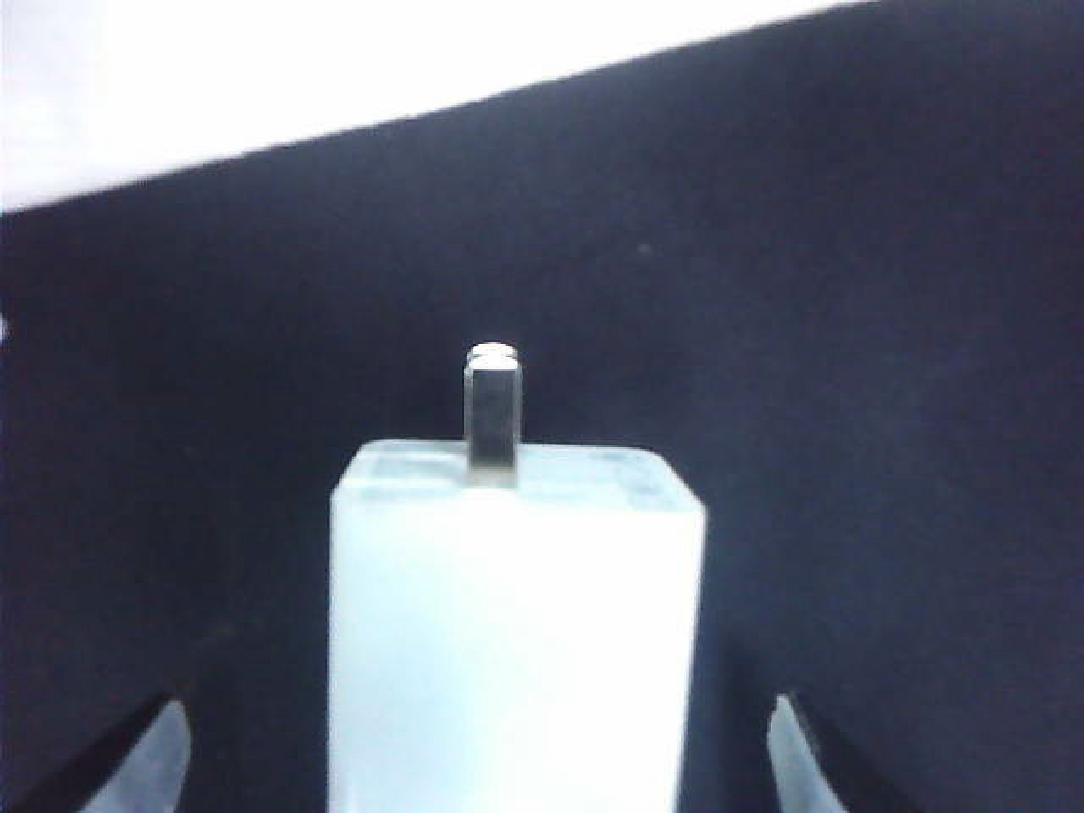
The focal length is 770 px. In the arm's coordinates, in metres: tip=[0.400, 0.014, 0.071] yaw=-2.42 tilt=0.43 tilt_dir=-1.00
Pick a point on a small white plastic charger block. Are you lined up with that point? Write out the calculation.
Small white plastic charger block: at (514, 625)
Where the gripper would land: (479, 703)
Gap right in the picture ~ 0.004 m
Gap up in the picture ~ 0.014 m
Picture right, in the arm's axes = (cos(yaw), sin(yaw)) = (cos(-2.42), sin(-2.42)) = (-0.751, -0.661)
Picture up, in the arm's axes = (-sin(yaw), cos(yaw)) = (0.661, -0.751)
Move = gap right * picture right + gap up * picture up = 0.004 * (-0.751, -0.661) + 0.014 * (0.661, -0.751) = (0.006, -0.013) m
Target = tip + move = (0.400, 0.014) + (0.006, -0.013) = (0.406, 0.001) m
Distance to move = sqrt(0.006**2 + (-0.013)**2) = 0.014 m
Lined up (within 0.02 m)? 0.014 < 0.02, so yes
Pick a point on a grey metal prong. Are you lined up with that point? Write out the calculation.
Grey metal prong: at (498, 449)
Where the gripper would land: (479, 703)
Gap right in the picture ~ 0.002 m
Gap up in the picture ~ 0.031 m
Picture right, in the arm's axes = (cos(yaw), sin(yaw)) = (cos(-2.42), sin(-2.42)) = (-0.751, -0.661)
Picture up, in the arm's axes = (-sin(yaw), cos(yaw)) = (0.661, -0.751)
Move = gap right * picture right + gap up * picture up = 0.002 * (-0.751, -0.661) + 0.031 * (0.661, -0.751) = (0.019, -0.025) m
Target = tip + move = (0.400, 0.014) + (0.019, -0.025) = (0.419, -0.011) m
Distance to move = sqrt(0.019**2 + (-0.025)**2) = 0.031 m
Lined up (within 0.02 m)? 0.031 >= 0.02, so no
